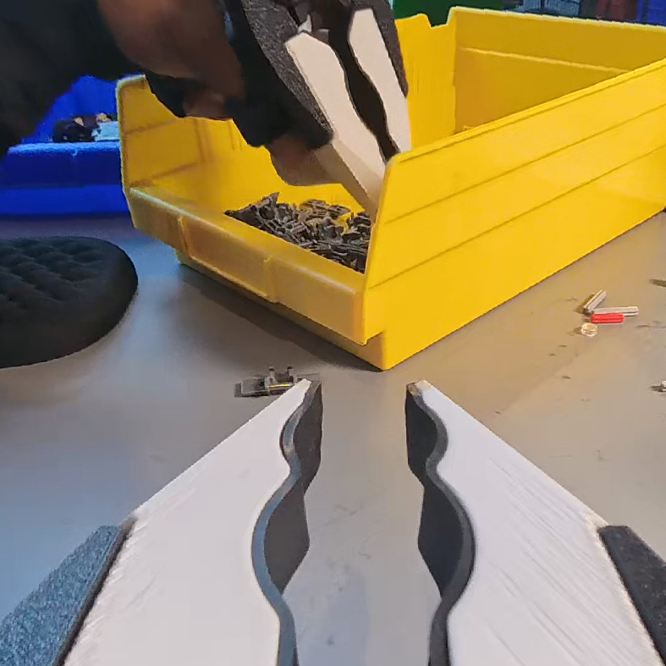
lens-to-surface at x=388, y=269 distance ... 29 centimetres
distance from camera to the surface at x=74, y=646 ... 7 centimetres
farther from lens, the surface at x=481, y=288 or the surface at x=497, y=611 ... the surface at x=481, y=288
distance camera to the surface at x=543, y=566 ... 8 centimetres
depth reading for the surface at x=324, y=547 ... 23 centimetres
measured distance the surface at x=324, y=547 to the surface at x=543, y=566 ... 16 centimetres
the surface at x=483, y=436 camera range ... 11 centimetres
